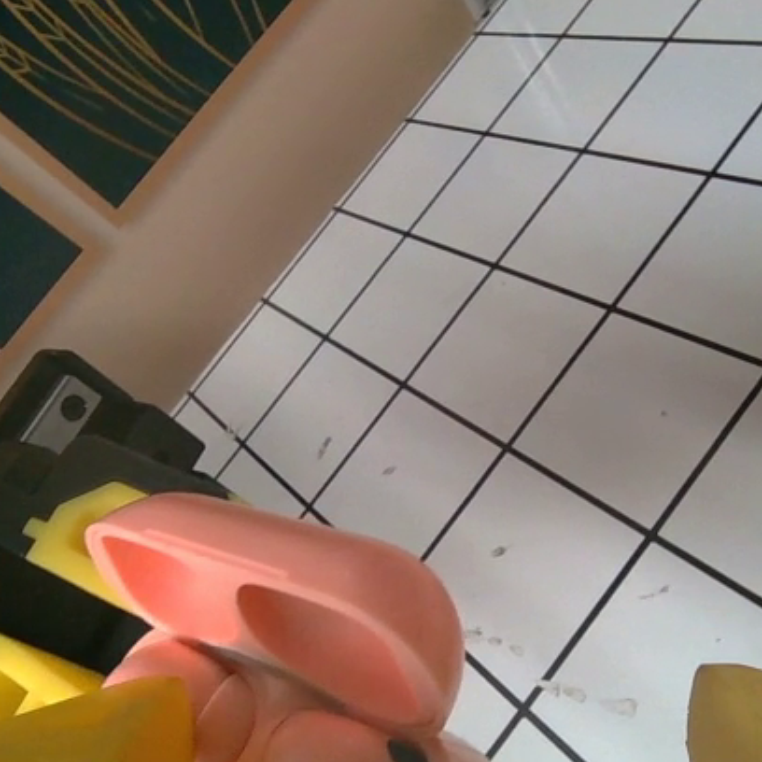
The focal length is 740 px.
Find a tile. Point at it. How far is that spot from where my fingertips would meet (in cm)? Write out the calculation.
Where the fingertips would meet: at (436, 709), depth: about 9.3 cm
Tile: at (647, 400), depth: about 38.1 cm
Forward = object depth - fingertip depth = 38.1 - 9.3 = 28.8 cm
Right of the fingertips: about 11.5 cm
Down from the fingertips: about -5.3 cm
Distance = sqrt(forward^2 + right^2 + down^2) = sqrt(28.8^2 + 11.5^2 + (-5.3)^2) = 31.5 cm
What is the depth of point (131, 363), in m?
0.656
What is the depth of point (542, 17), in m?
0.600
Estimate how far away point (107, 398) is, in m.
0.172
